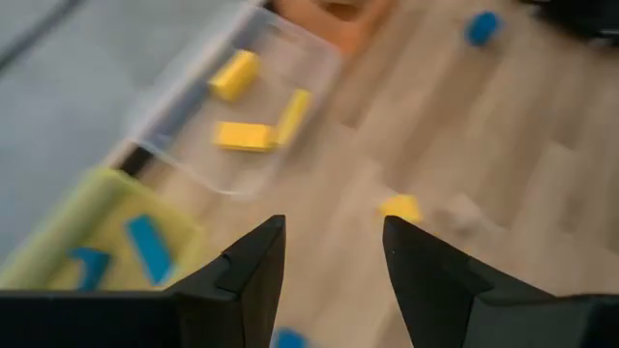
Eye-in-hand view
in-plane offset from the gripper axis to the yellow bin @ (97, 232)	24.2 centimeters to the left, 11.5 centimeters down
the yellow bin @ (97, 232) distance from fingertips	33.3 centimeters
